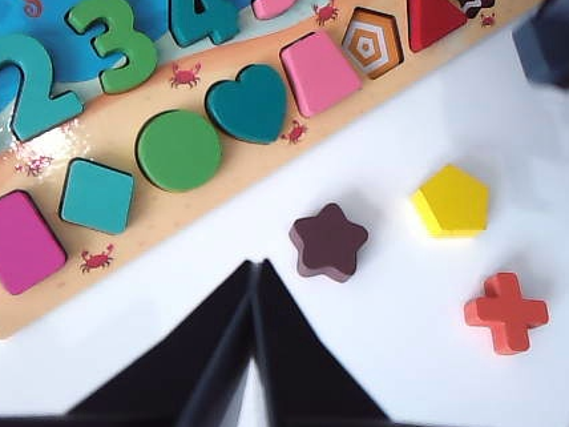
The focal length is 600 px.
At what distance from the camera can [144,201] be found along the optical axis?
0.801ft

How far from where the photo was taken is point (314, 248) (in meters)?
0.260

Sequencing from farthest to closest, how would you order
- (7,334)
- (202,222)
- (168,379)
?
1. (202,222)
2. (7,334)
3. (168,379)

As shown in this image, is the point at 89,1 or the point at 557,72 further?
the point at 557,72

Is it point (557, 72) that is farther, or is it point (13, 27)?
point (557, 72)

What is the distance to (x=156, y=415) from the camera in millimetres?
79

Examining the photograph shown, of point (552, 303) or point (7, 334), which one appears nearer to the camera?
point (7, 334)

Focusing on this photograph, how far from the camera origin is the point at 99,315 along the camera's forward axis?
0.238m

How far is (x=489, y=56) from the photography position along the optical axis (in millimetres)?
322

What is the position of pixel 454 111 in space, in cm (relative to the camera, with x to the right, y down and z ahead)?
(8.8, -5.3, 30.9)

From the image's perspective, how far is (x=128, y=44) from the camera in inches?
9.38

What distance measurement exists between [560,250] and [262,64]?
18.5cm

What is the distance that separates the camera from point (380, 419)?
0.083 m

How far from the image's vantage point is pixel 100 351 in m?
0.237

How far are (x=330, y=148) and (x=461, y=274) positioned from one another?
0.090 meters

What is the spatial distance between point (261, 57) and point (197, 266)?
0.096 metres

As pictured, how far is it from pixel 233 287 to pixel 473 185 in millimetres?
203

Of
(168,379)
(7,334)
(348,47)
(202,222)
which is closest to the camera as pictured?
(168,379)

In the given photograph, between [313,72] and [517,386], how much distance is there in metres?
0.180

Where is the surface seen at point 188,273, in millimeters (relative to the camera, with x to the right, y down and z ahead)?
(-40, 25, 251)

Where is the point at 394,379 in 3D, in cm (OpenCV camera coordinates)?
(5.0, 7.5, 27.7)

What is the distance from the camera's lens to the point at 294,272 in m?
0.267
